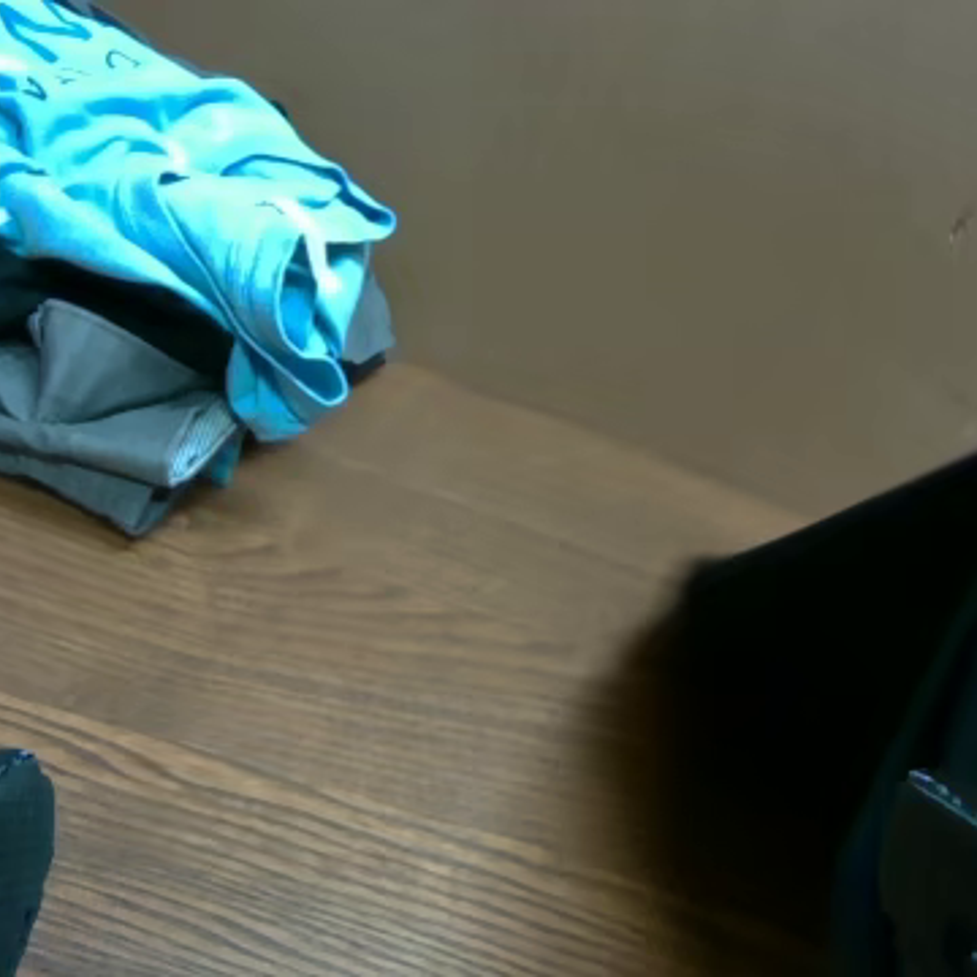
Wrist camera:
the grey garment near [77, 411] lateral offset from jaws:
15.5 cm to the left.
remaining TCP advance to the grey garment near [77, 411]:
25.0 cm.
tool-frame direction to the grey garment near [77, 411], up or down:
Down.
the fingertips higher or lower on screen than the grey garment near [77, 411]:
Lower.
